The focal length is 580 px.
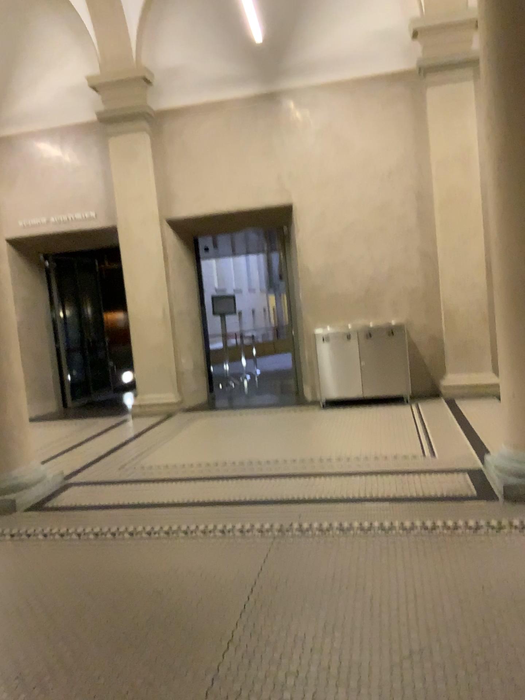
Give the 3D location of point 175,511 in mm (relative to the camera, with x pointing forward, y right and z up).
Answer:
(4215, -622, -1218)

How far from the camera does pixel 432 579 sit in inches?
113

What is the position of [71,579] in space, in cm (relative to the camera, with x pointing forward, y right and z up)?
(325, -106, -132)

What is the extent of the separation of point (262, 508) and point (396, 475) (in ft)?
3.72

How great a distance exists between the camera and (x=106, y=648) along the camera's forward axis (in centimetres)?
255

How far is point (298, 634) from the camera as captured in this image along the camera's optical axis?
2.53 metres

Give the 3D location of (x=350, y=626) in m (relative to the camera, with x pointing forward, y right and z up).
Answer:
(2.55, 0.39, -1.24)

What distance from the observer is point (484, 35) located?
391 cm

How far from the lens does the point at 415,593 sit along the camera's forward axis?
277cm

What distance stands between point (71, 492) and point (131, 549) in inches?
52.8

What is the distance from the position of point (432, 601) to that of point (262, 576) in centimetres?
88

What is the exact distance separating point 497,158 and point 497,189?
192mm

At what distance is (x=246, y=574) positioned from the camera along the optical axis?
3.13 m

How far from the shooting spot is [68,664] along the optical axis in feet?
8.07

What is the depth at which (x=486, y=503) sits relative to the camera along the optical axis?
12.6ft

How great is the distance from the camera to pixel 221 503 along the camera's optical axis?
4.32m
